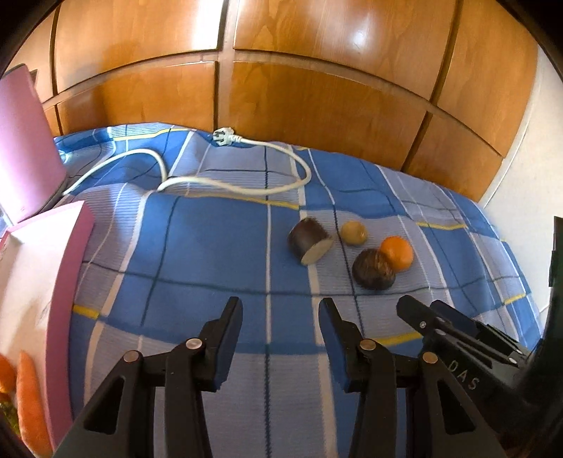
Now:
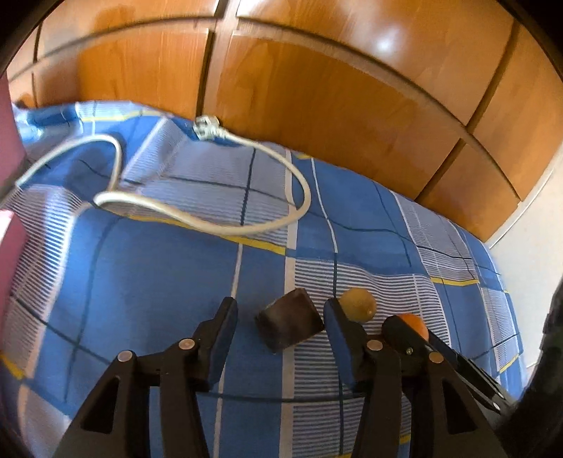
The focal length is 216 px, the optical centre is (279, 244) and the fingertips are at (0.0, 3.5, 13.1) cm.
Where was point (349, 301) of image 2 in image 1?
[347, 228]
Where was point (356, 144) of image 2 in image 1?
[341, 131]
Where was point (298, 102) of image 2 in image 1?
[291, 107]
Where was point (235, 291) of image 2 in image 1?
[270, 232]
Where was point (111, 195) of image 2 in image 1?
[171, 180]
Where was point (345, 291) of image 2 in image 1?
[344, 224]
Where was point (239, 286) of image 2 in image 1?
[272, 229]
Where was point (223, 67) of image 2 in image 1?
[230, 88]
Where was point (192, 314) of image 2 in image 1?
[243, 248]
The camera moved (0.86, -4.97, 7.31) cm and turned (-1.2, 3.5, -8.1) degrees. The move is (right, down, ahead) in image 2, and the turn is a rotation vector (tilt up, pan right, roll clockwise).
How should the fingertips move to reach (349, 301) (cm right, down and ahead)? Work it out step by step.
Same point in image 1: (347, 228)
Lens distortion: small
Without the rotation = (347, 228) rotated by (1.2, -3.5, 8.1) degrees = (335, 232)
Shift in y = 232 - 301 = -69 px
Pixels from centre = 232 - 244 = -12 px
Depth = (focal length · move down - pixels from centre · move ahead) / shift = (216 · (-4.97) - (-12) · 7.31) / (-69) = (-1073.52 - (-87.72)) / (-69) = -985.8 / (-69) = 14.3 cm
Right of the camera ≈ 4.9 cm
Down from the camera ≈ 4.0 cm
Offset = (right, down, depth) - fingertips = (4.9, 4.0, 14.3) - (0.0, 3.5, 13.1) = (4.9, 0.5, 1.2) cm
If I closed now, would that point be between the fingertips? maybe
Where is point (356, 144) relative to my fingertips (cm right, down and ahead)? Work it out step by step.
Same point in image 1: (341, 131)
Lens distortion: too large to triangulate
Estimated depth ≈ 26.5 cm
Right of the camera ≈ 10.8 cm
Down from the camera ≈ -14.0 cm
Offset = (right, down, depth) - fingertips = (10.8, -14.0, 26.5) - (0.0, 3.5, 13.1) = (10.8, -17.5, 13.4) cm
If I closed now, would that point be between the fingertips? no
